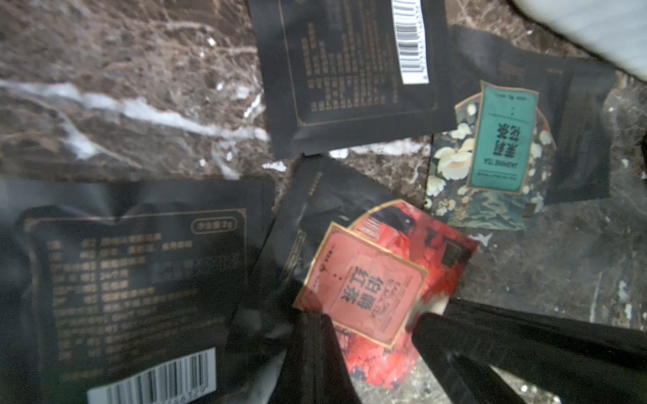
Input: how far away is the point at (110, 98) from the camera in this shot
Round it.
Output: 7 centimeters
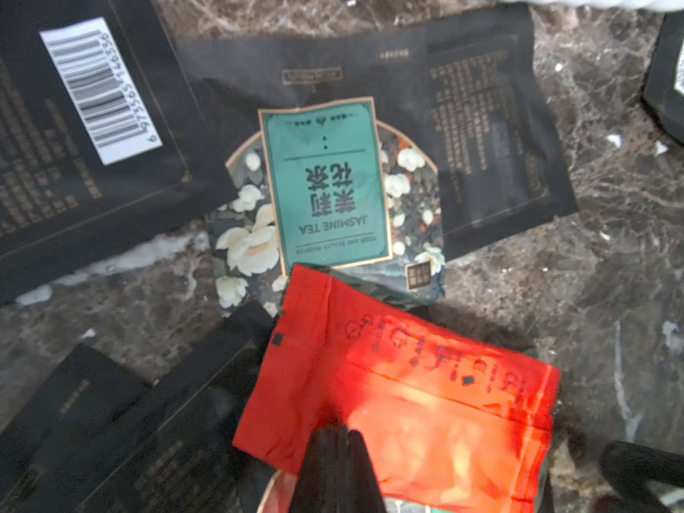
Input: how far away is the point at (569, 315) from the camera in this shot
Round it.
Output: 15 centimeters
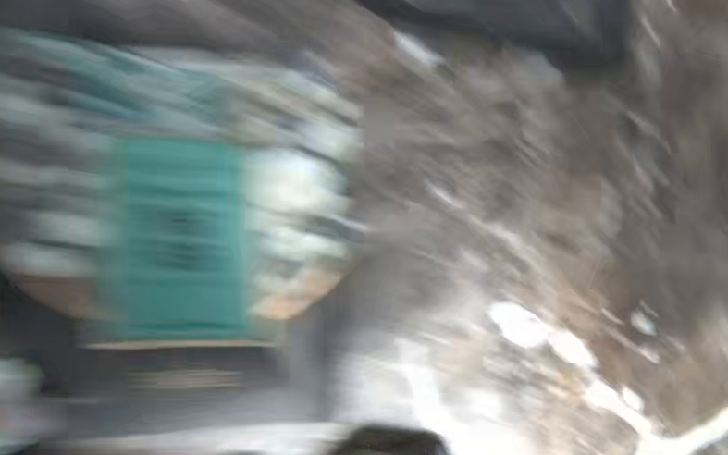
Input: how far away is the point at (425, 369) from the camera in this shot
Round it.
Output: 19 centimeters
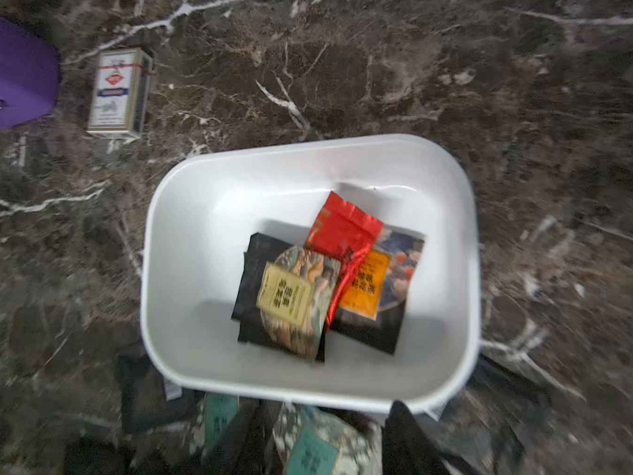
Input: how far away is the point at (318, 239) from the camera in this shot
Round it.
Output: 26 centimeters
